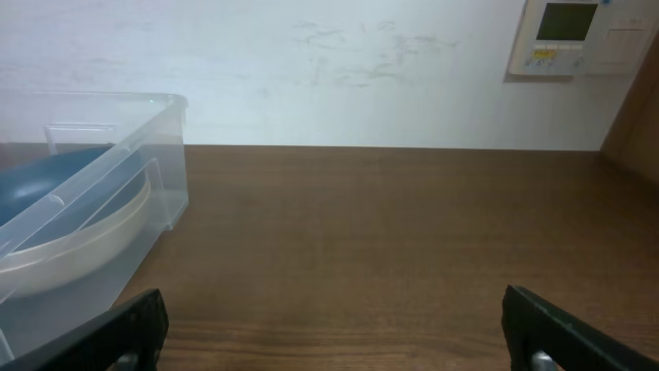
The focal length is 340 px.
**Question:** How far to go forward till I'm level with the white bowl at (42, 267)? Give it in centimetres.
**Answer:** 9.0 cm from the fingertips.

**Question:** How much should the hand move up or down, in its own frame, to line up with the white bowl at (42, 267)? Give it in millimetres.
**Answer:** Move 59 mm down.

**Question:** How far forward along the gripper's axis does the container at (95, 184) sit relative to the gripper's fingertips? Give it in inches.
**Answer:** 5.6 in in the pointing direction.

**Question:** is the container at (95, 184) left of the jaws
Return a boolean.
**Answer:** true

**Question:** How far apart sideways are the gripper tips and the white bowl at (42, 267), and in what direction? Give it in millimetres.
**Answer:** It's 174 mm to the left.

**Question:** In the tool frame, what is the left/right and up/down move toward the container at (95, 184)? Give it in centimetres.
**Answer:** Go 16.5 cm to the left and 2.7 cm down.

